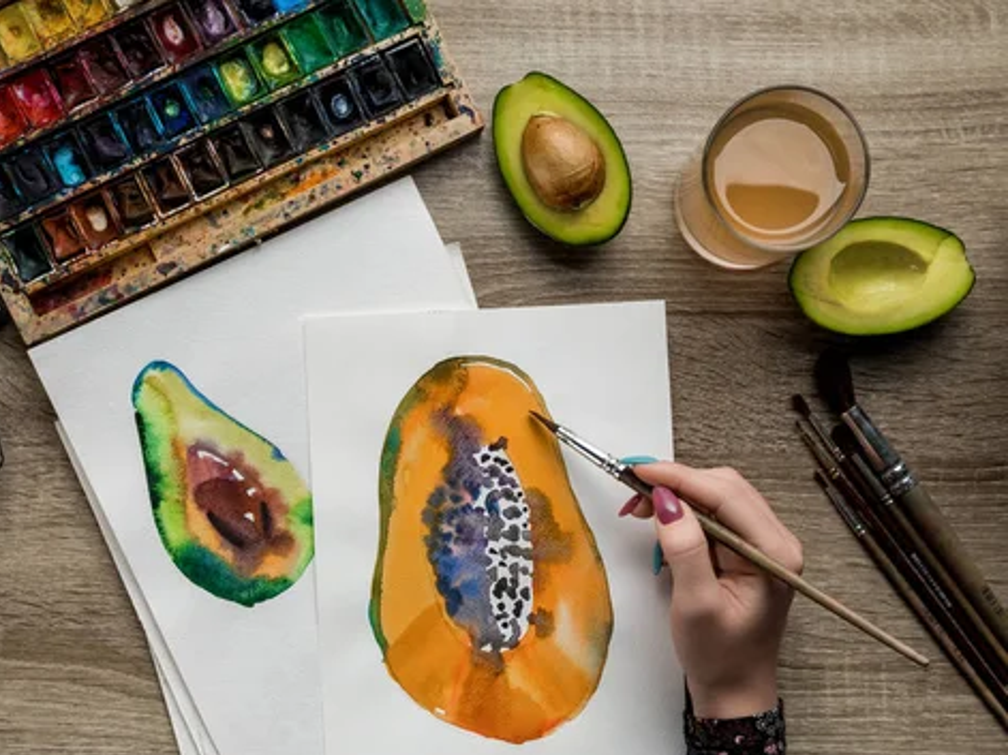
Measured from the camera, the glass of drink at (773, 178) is 743 mm away.
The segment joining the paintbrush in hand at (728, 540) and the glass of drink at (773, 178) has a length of 159 mm.
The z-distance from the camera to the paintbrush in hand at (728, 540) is 710 mm.
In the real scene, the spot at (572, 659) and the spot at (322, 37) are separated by 293 mm, point to point.
